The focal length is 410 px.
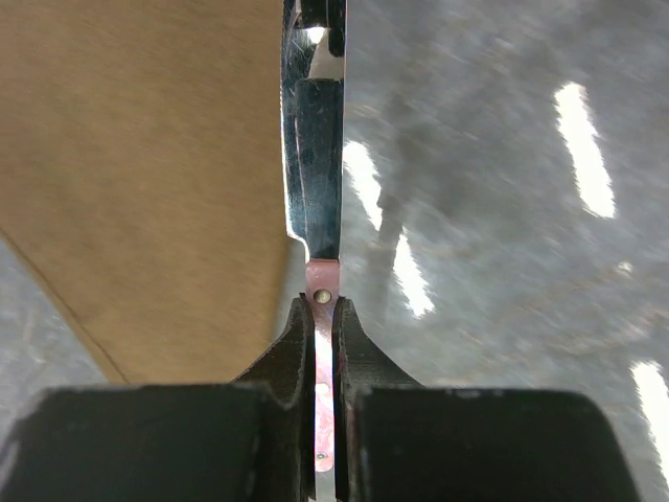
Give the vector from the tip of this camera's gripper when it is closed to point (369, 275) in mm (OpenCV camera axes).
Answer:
(21, -8, 64)

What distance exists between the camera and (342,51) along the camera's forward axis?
0.107m

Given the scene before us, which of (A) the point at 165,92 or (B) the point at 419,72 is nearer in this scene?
(B) the point at 419,72

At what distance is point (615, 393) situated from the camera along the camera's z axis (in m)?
0.195

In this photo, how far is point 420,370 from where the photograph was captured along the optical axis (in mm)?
227

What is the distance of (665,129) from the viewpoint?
147 millimetres

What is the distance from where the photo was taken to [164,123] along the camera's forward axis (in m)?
0.212

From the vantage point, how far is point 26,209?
276mm

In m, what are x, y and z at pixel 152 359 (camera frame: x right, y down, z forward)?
(-0.133, 0.079, 0.300)

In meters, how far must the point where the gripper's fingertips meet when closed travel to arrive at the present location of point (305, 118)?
0.068

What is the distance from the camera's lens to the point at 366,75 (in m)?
0.173

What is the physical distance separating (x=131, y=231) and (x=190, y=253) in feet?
0.143

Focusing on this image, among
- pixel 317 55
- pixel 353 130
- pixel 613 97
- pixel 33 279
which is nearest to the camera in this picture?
pixel 317 55

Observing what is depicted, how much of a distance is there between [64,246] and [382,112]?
237 millimetres

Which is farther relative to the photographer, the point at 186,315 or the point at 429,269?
the point at 186,315

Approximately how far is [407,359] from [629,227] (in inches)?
4.83

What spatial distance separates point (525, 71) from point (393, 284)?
111 mm

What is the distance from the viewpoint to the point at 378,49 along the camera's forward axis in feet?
0.549

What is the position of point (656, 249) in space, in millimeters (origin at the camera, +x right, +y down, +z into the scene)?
(132, -1, 164)

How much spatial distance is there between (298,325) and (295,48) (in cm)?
7.4

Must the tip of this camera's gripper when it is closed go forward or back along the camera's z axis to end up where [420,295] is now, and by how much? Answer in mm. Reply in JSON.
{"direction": "forward", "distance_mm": 59}

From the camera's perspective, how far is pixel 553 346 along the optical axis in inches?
7.70

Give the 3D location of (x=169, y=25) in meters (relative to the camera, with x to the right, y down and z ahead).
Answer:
(-0.076, -0.106, 0.190)

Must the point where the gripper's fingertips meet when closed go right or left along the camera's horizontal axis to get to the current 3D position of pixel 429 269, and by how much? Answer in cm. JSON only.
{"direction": "right", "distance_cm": 4.9}

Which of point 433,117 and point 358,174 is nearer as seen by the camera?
point 433,117

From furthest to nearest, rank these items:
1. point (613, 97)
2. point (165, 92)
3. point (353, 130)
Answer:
point (165, 92), point (353, 130), point (613, 97)

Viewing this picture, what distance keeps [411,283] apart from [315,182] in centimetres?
10.6
